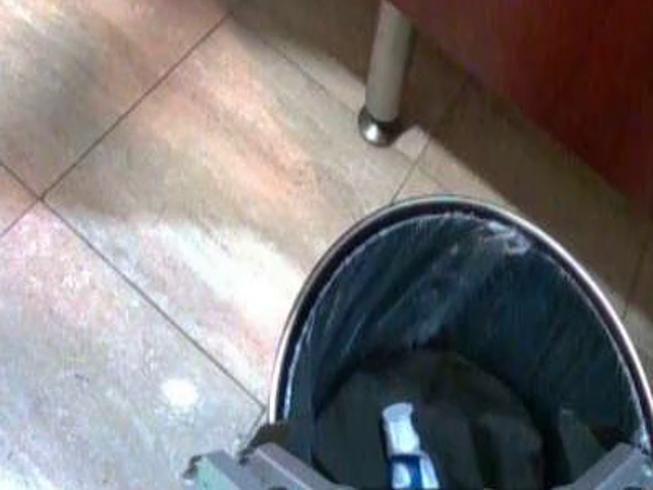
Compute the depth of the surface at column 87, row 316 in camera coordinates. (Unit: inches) 23.2 inches
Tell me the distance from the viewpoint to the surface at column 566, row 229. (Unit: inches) 26.9 inches
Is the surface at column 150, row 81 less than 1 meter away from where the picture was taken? Yes
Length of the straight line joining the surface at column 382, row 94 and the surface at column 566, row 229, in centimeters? 28.2 centimeters
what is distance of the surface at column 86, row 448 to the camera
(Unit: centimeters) 54.0 centimeters
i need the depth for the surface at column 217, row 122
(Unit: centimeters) 69.8 centimeters
